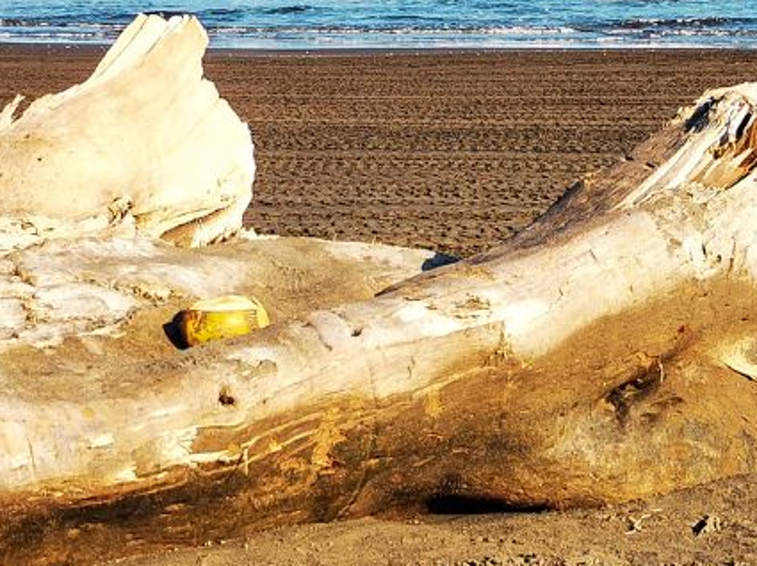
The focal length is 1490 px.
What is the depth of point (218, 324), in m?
3.65
